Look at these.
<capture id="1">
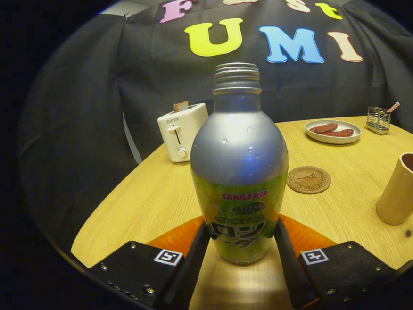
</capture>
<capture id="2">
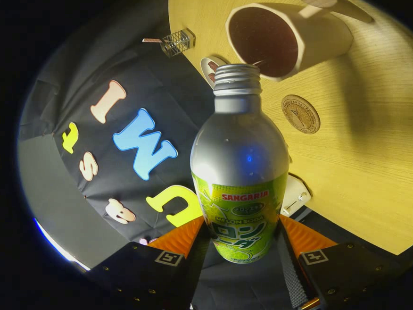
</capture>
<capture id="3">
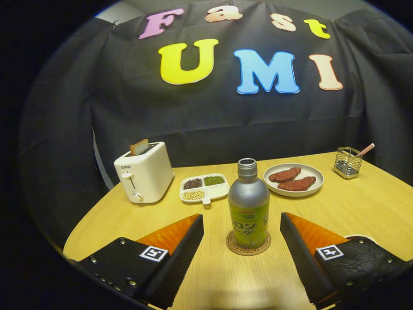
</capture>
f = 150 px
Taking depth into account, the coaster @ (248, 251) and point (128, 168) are 37.0 centimeters apart.
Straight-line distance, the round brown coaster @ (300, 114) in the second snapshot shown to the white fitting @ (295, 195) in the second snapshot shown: 30.9 centimeters.
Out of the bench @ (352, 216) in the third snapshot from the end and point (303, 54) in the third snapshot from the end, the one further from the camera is point (303, 54) in the third snapshot from the end.
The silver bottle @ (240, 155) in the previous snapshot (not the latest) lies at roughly 7.5 centimeters from the camera.
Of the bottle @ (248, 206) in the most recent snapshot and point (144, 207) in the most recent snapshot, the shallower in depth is the bottle @ (248, 206) in the most recent snapshot.
